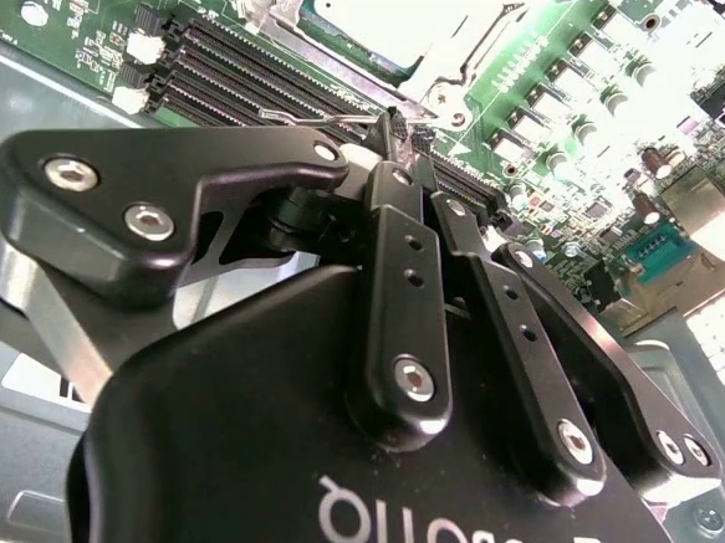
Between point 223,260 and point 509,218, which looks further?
point 509,218

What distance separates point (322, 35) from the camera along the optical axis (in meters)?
0.165

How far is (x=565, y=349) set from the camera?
11.4cm

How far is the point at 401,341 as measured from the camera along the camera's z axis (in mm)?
77

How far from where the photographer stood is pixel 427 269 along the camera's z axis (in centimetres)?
9.8

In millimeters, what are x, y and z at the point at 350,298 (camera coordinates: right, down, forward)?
(-2, 5, 91)

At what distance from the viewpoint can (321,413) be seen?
69mm

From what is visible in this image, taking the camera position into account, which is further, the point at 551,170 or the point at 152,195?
the point at 551,170

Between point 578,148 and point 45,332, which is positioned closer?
point 45,332

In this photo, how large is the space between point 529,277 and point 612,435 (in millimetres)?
41

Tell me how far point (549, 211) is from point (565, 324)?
107 mm

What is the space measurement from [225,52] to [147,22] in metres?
0.027

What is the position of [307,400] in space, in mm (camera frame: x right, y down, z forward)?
(-8, 18, 69)

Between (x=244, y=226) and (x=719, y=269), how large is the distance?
18.5 cm

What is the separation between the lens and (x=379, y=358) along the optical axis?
2.83 inches

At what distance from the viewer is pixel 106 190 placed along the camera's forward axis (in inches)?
2.96

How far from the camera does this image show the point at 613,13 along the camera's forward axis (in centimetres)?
15.4
